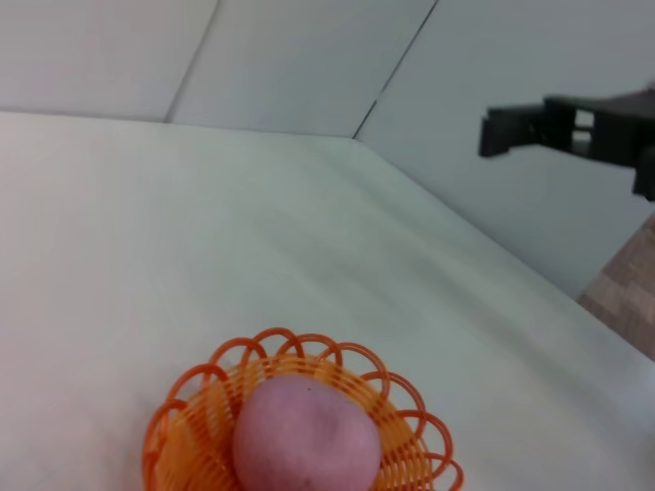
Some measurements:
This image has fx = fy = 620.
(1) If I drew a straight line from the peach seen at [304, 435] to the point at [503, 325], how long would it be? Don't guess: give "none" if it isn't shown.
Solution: 41.8 centimetres
